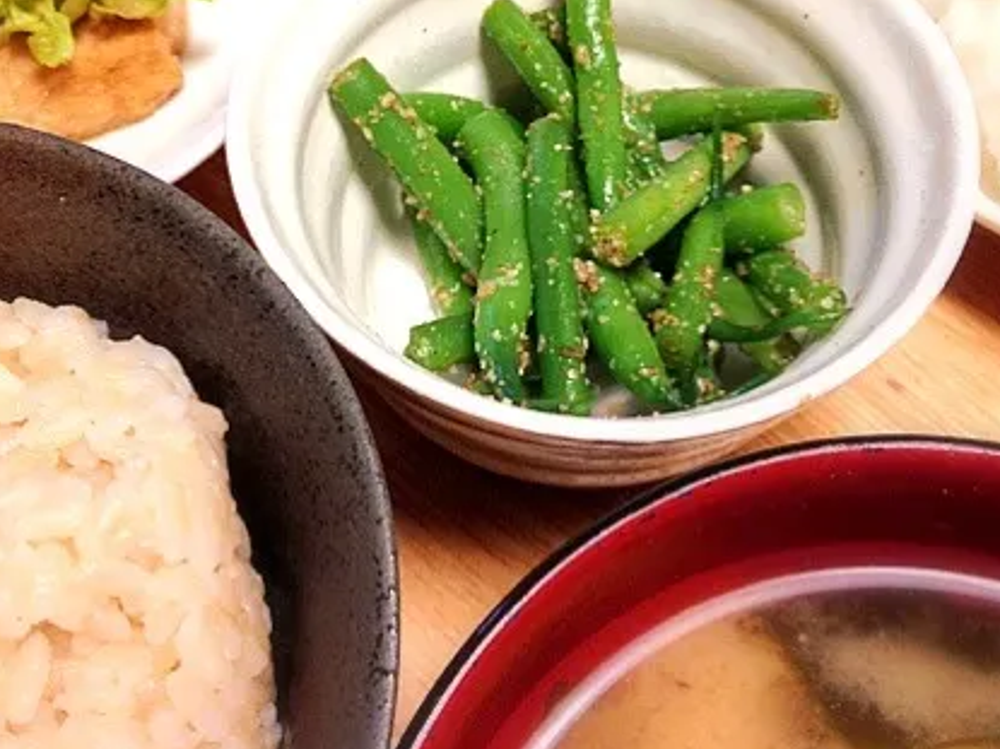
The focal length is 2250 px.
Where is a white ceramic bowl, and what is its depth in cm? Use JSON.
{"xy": [671, 32], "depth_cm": 36.3}
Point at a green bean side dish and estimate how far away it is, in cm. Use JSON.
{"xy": [598, 220], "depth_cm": 33.7}
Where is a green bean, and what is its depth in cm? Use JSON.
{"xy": [555, 266], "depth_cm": 33.4}
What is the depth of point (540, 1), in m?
0.36
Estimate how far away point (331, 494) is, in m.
0.28
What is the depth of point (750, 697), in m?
0.29
